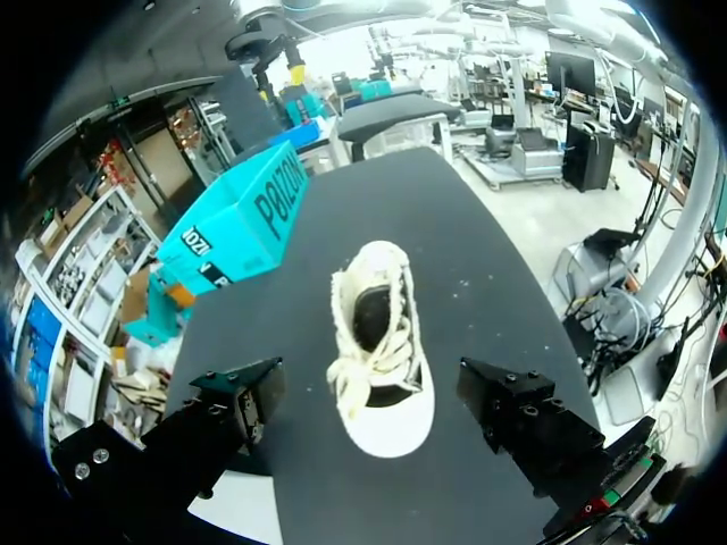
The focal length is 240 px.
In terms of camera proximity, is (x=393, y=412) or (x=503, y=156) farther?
(x=503, y=156)

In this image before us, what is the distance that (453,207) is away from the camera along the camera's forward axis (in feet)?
1.39

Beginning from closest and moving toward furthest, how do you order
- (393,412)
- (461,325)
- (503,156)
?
(393,412) → (461,325) → (503,156)

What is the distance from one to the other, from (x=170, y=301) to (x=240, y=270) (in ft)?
4.85

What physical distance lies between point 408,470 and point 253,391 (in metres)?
0.20

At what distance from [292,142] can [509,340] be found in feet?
5.05

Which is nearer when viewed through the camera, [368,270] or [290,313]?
[368,270]

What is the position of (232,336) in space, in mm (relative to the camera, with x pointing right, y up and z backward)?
(-250, -98, -363)

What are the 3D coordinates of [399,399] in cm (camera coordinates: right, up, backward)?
(2.1, -10.1, -18.7)

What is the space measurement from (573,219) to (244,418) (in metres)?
1.91

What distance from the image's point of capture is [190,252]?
0.38 meters

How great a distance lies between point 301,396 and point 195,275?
385mm

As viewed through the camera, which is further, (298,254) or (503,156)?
(503,156)

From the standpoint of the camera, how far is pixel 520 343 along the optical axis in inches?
9.20

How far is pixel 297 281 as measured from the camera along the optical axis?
0.41 m

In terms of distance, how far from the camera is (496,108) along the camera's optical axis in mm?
2543

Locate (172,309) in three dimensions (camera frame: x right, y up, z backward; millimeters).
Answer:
(-1463, -203, -1273)

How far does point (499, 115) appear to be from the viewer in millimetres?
1654

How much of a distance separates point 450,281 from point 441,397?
158mm

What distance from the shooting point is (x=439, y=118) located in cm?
105.4

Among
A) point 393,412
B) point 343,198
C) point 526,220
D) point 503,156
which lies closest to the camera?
point 393,412

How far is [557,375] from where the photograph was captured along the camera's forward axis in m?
0.19

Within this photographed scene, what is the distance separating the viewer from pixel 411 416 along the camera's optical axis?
18.3 cm
